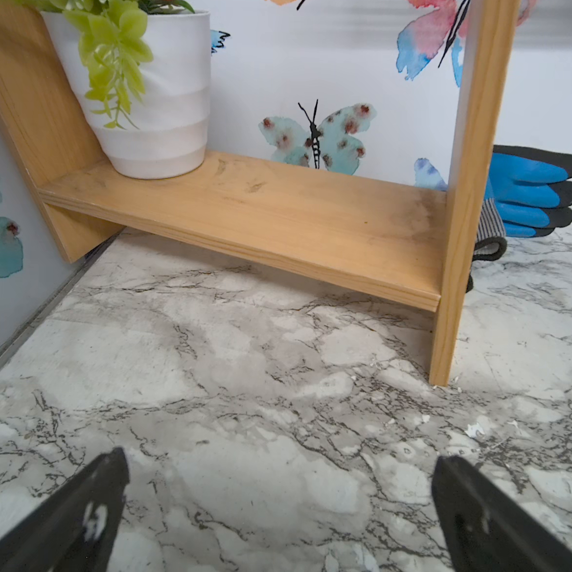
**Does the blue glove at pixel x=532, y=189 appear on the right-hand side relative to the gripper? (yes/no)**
Yes

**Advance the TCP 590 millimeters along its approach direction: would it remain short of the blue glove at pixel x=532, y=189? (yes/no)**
No

